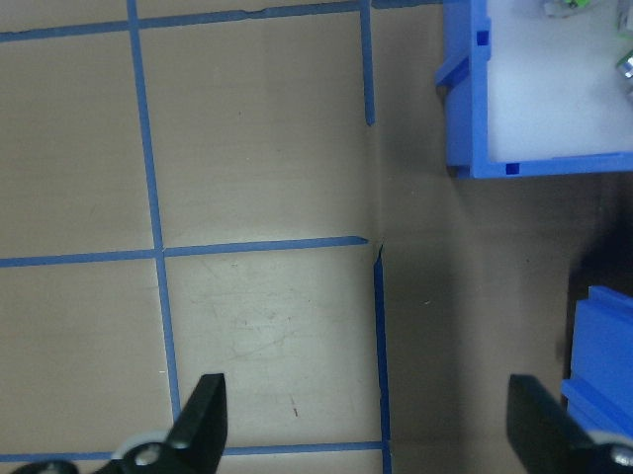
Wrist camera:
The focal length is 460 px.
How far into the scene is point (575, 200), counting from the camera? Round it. Roughly 49 centimeters.
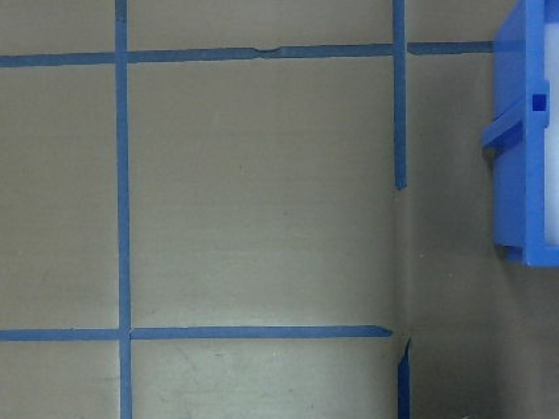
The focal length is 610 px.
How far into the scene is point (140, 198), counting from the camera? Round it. Roughly 55 centimeters.
